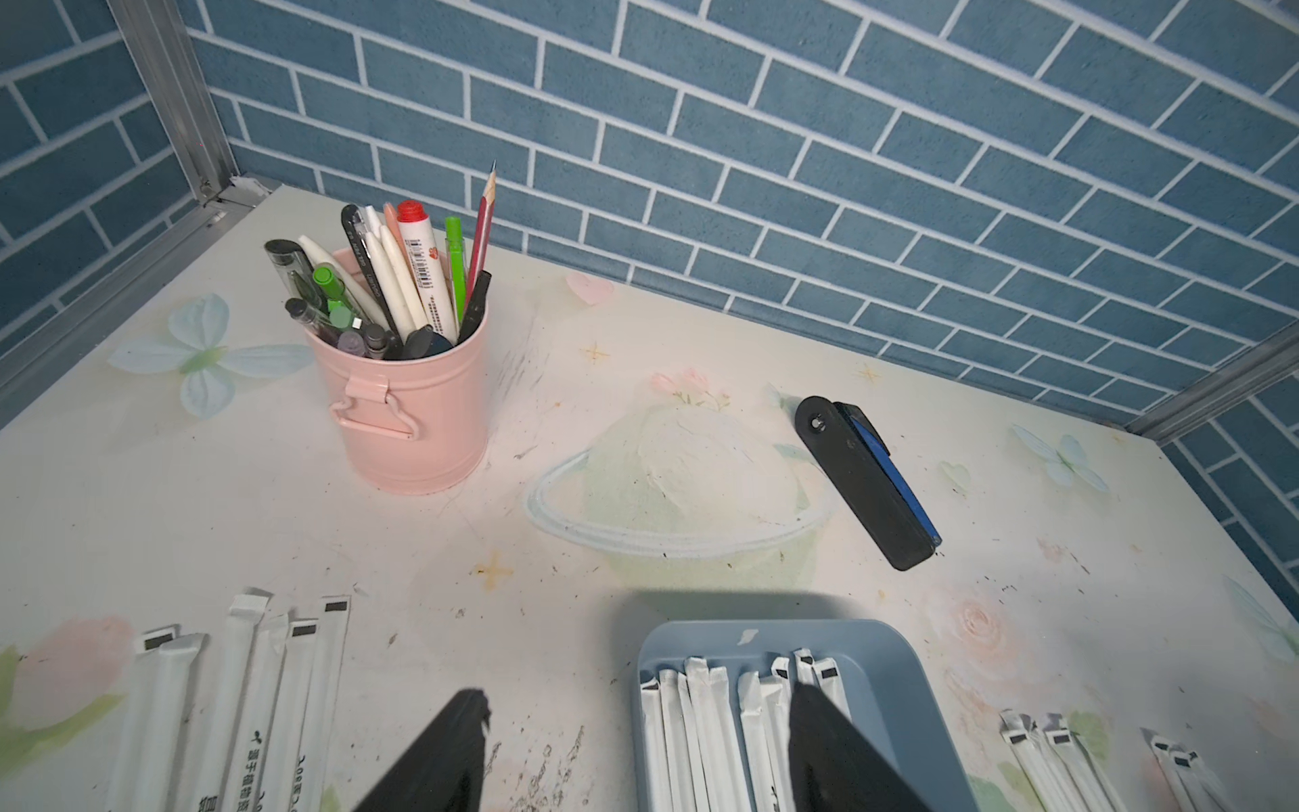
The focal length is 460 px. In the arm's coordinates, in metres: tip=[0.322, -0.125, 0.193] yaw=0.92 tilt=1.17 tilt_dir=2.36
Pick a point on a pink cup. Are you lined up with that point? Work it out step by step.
Pink cup: at (408, 410)
Spot straight below the gripper: (529, 775)
Offset right in the picture ~ -0.095 m
Offset up in the picture ~ 0.144 m
Picture right, in the arm's axes = (cos(yaw), sin(yaw)) = (cos(0.92), sin(0.92)) = (0.606, 0.796)
Picture up, in the arm's axes = (-sin(yaw), cos(yaw)) = (-0.796, 0.606)
Move = offset right * picture right + offset up * picture up = -0.095 * (0.606, 0.796) + 0.144 * (-0.796, 0.606) = (-0.172, 0.012) m
Target = tip + move = (0.322, -0.125) + (-0.172, 0.012) = (0.150, -0.113) m
Length of the move = sqrt((-0.172)**2 + 0.012**2) = 0.172 m
Lined up (within 0.02 m)? 0.172 >= 0.02, so no
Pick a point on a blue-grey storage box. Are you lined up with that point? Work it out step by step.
Blue-grey storage box: at (886, 686)
Spot straight below the gripper: (529, 775)
Offset right in the picture ~ 0.225 m
Offset up in the picture ~ 0.047 m
Picture right, in the arm's axes = (cos(yaw), sin(yaw)) = (cos(0.92), sin(0.92)) = (0.606, 0.796)
Picture up, in the arm's axes = (-sin(yaw), cos(yaw)) = (-0.796, 0.606)
Move = offset right * picture right + offset up * picture up = 0.225 * (0.606, 0.796) + 0.047 * (-0.796, 0.606) = (0.099, 0.208) m
Target = tip + move = (0.322, -0.125) + (0.099, 0.208) = (0.421, 0.083) m
Length of the move = sqrt(0.099**2 + 0.208**2) = 0.230 m
Lined up (within 0.02 m)? 0.230 >= 0.02, so no
